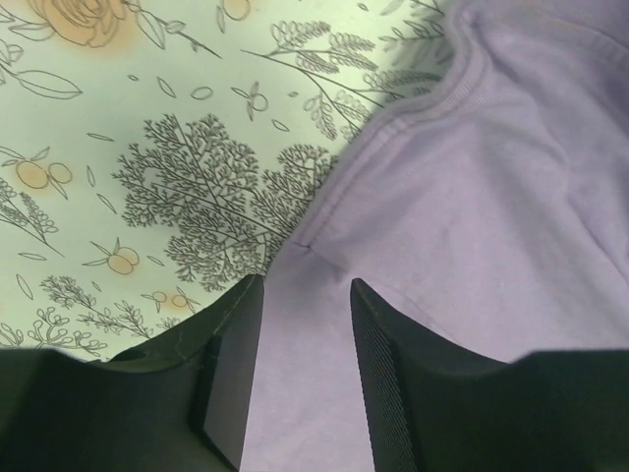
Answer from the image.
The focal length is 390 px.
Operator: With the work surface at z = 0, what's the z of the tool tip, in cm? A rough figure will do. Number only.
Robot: 2
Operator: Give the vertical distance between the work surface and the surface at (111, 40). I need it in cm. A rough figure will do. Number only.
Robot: 0
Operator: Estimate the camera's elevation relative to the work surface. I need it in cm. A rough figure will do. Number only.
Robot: 14
